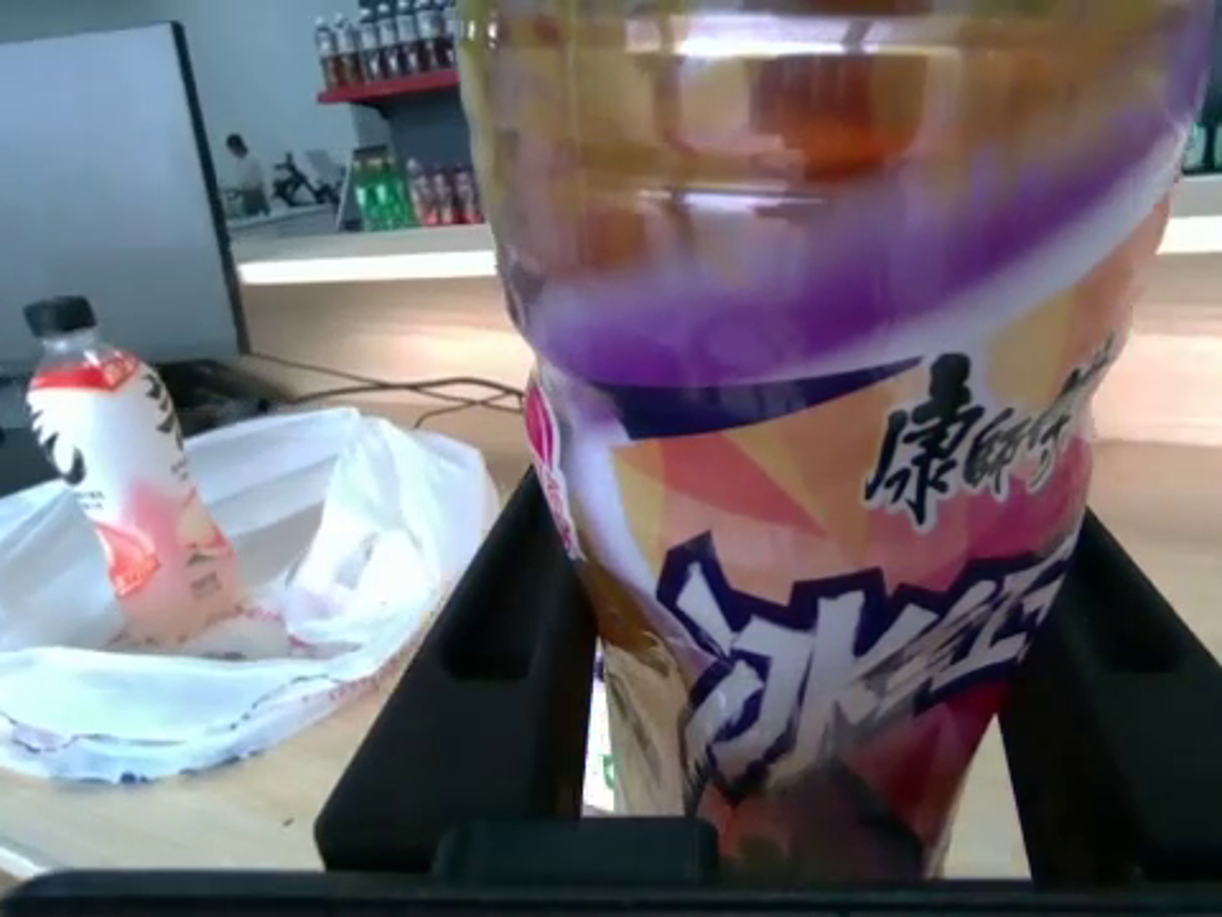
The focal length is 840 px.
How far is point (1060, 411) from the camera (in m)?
0.070
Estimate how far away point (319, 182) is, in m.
3.740
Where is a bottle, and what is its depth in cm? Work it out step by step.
Position in the image: (105, 424)
Endpoints: (51, 298), (197, 632)
Apparent size = sqrt((197 - 51)^2 + (632 - 298)^2) = 365 px
True size: about 20.9 cm
Depth = focal length * true size / apparent size = 840 * 20.9 / 365 = 48.1 cm
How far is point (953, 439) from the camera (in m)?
0.067
